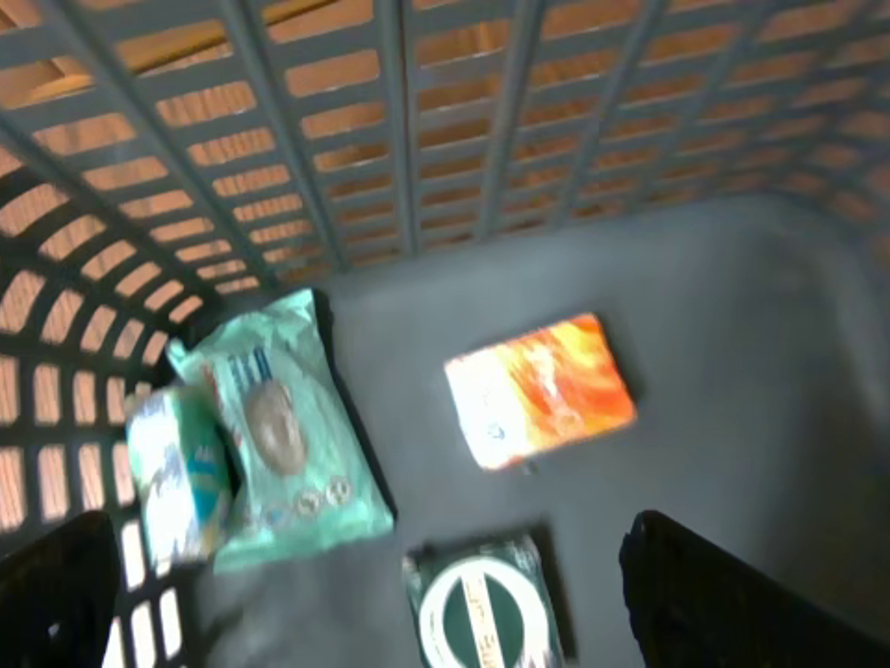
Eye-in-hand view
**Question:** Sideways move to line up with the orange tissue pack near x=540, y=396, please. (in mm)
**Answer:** right: 84 mm

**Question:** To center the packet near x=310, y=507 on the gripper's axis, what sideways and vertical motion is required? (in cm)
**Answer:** left: 2.4 cm and down: 12.1 cm

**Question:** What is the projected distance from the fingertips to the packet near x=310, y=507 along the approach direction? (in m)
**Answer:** approx. 0.143 m

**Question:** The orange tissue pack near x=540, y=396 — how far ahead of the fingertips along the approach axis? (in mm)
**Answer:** approx. 173 mm

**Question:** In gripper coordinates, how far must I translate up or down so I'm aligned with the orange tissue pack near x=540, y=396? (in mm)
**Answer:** down: 79 mm

